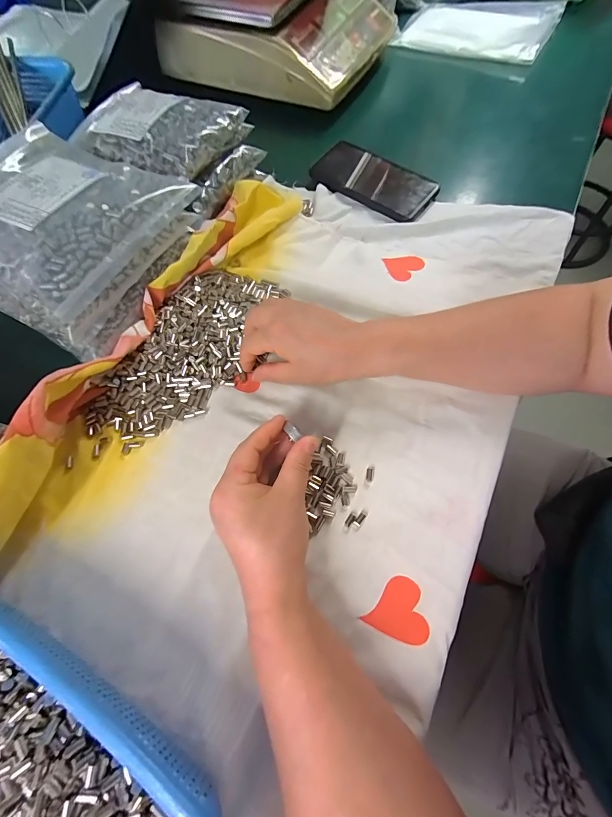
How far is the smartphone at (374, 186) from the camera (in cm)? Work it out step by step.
Opposite edges: (320, 157), (428, 206)
Physical span across the view: about 15.6 cm
Apparent span = sqrt((428 - 320)^2 + (206 - 157)^2) = 119 px
Focal length: about 340 px
Depth = focal length * physical span / apparent span = 340 * 15.6 / 119 = 44.6 cm
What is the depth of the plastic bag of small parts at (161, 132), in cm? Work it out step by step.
Opposite edges: (70, 139), (252, 126)
Physical span across the view: about 21.1 cm
Apparent span = sqrt((252 - 70)^2 + (139 - 126)^2) = 182 px
Depth = focal length * physical span / apparent span = 340 * 21.1 / 182 = 39.4 cm
